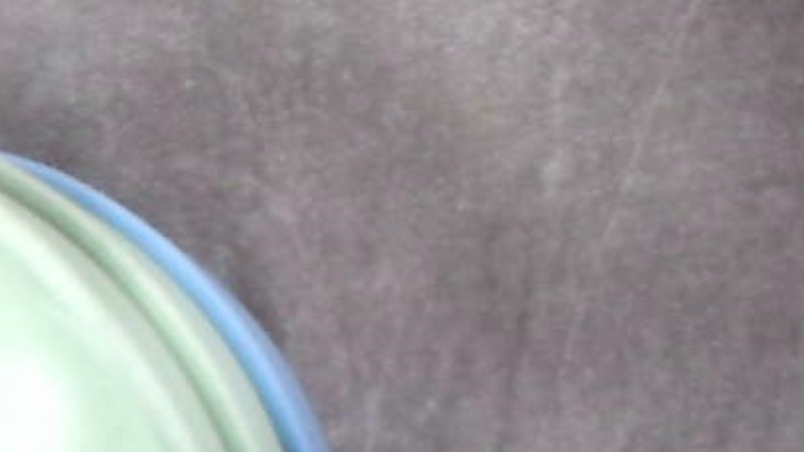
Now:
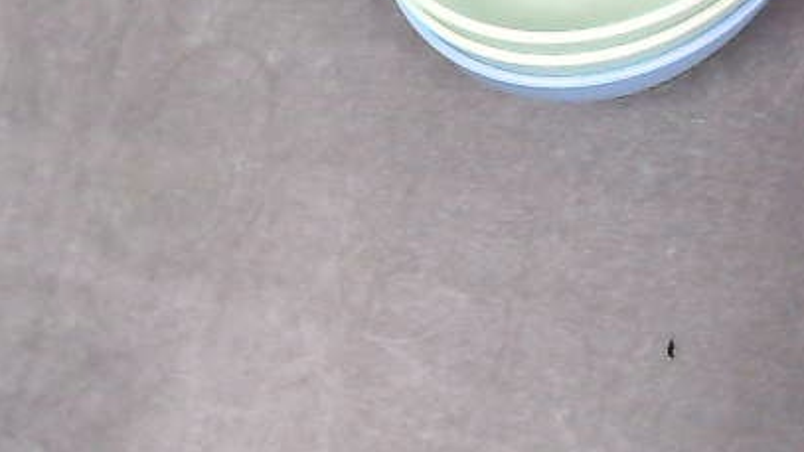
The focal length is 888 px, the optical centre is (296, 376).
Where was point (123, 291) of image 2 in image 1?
out of view
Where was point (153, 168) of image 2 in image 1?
out of view
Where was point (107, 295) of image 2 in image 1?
out of view
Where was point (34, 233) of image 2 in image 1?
out of view
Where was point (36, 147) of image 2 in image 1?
out of view
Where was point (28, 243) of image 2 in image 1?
out of view
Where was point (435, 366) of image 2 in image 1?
out of view
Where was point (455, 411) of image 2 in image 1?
out of view
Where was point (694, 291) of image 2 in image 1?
out of view
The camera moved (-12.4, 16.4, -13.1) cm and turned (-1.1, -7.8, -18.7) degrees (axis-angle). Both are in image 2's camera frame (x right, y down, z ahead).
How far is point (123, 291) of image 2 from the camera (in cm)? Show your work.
Match in image 1: out of view, so can't triangulate
Estimated depth ≈ 38.1 cm
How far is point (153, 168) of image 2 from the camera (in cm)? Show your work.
Match in image 1: out of view, so can't triangulate
Estimated depth ≈ 38.4 cm
